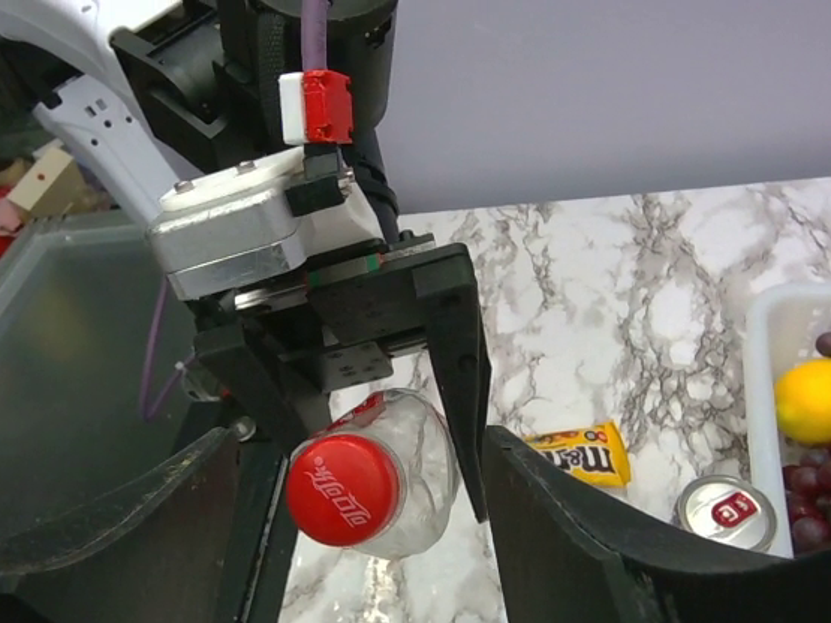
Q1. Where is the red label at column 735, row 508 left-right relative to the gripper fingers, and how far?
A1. right: 21cm

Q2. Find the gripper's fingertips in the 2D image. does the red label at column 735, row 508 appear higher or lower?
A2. lower

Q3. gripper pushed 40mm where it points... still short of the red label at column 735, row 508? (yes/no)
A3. yes

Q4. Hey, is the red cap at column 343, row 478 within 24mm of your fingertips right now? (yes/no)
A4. yes

